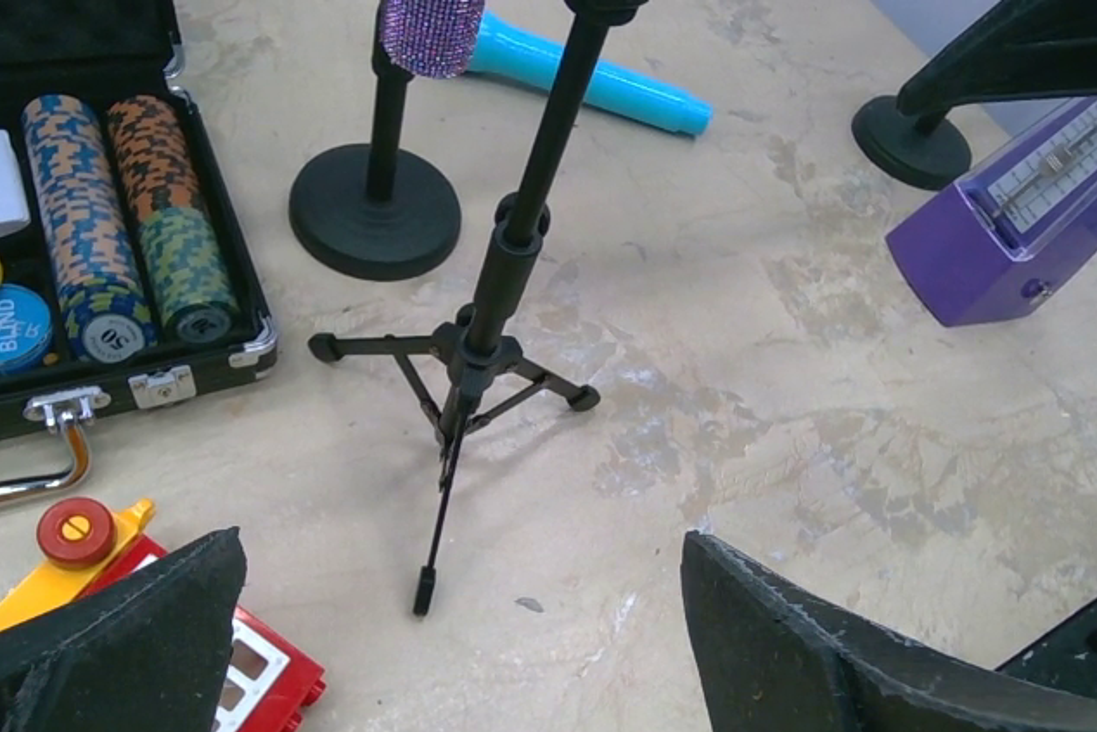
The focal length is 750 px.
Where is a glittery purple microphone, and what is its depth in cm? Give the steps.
Location: (438, 47)
Endpoints: (383, 39), (476, 39)
Apparent size = 476 - 383 = 93 px
Real size ~ 3.6 cm
Depth = focal length * real size / apparent size = 750 * 3.6 / 93 = 29.0 cm
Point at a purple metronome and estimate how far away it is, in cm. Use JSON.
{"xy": [997, 241], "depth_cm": 51.2}
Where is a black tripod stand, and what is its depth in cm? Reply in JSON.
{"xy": [468, 345], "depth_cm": 32.3}
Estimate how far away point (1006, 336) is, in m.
0.569
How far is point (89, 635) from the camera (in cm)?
8.9
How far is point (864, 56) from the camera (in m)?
0.739
